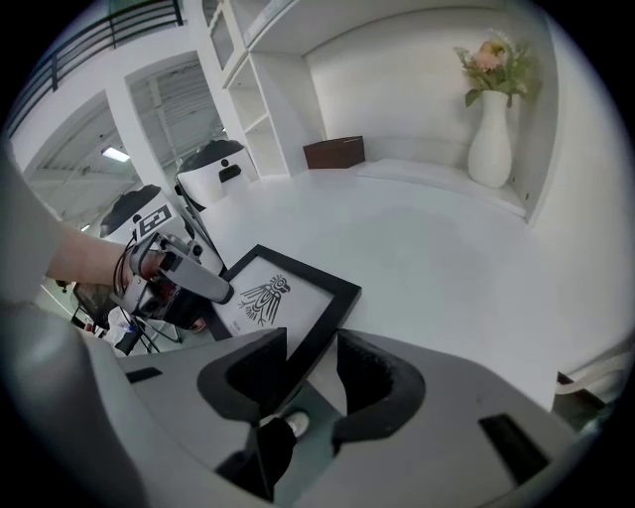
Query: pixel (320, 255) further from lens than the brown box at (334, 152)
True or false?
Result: false
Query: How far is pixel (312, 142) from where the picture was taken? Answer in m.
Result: 0.551m
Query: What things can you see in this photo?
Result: I can see a vase of flowers, a brown box, a black picture frame, white shelves and desk, a person's arm with a gripper device, and the gripper's black jaws.
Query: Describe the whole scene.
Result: A gripper's black-tipped jaws are in the foreground, by a black-framed picture of a bird at the edge of a white desk. On the left, a person's arm reaches in with a device near the frame. Behind them are white shelves, a brown box and a white vase of flowers, with arched openings and a black railing at the upper left.
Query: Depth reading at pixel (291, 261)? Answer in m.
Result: 0.159m
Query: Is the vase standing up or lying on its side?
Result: Standing upright
